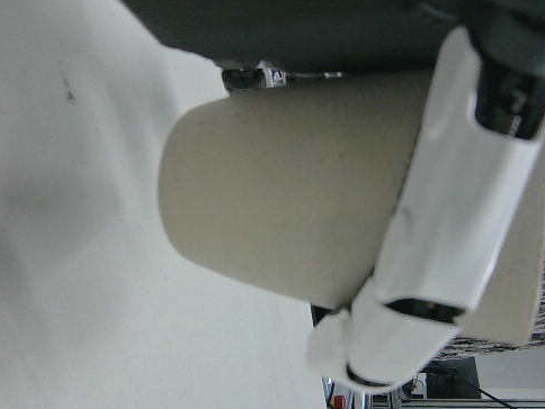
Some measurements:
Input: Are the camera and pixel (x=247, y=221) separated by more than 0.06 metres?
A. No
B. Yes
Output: B
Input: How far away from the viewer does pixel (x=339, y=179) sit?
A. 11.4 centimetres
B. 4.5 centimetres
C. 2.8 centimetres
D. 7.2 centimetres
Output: A
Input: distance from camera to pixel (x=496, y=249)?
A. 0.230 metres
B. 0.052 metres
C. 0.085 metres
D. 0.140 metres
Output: C
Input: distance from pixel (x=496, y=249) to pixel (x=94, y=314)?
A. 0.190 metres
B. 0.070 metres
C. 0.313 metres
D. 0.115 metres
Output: A
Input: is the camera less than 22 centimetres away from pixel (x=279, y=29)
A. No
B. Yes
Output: B
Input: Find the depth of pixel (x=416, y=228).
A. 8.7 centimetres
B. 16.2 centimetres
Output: A
